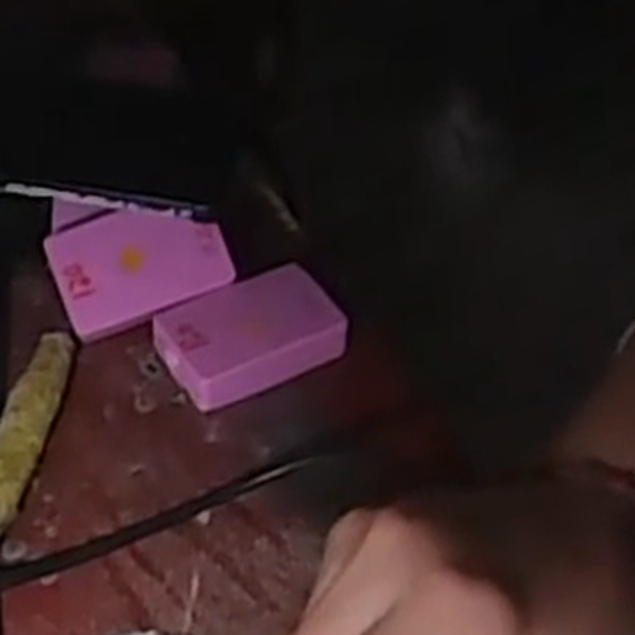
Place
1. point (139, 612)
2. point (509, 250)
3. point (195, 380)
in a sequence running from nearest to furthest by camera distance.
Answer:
point (139, 612), point (195, 380), point (509, 250)

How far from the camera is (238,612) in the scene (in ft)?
1.40

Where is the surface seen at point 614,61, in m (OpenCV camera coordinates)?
(0.473, -0.408, 1.983)

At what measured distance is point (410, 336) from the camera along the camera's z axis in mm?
1823

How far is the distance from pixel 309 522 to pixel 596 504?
131 mm

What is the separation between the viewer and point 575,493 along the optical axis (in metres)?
0.36

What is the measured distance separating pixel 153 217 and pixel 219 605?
160 millimetres

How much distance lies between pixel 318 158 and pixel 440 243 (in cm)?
22.1

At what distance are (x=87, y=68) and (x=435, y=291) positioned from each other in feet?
4.17

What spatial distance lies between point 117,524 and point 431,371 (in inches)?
54.50

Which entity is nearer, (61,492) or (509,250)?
(61,492)

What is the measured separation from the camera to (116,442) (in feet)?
1.57

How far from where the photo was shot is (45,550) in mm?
443

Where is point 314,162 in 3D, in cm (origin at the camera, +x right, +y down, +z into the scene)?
(-0.4, -23.0, 185.0)

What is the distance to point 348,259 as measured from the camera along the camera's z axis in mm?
1826

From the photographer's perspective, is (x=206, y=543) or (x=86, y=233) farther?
(x=86, y=233)

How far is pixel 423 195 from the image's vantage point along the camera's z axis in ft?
6.27

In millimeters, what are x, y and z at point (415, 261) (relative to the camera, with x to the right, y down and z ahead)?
(145, -83, 1853)

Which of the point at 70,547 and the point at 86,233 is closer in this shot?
the point at 70,547

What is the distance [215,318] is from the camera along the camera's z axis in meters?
0.51

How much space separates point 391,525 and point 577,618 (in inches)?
2.07

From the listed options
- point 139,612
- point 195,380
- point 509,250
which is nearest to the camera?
point 139,612

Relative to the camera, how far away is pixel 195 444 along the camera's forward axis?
48.2 centimetres
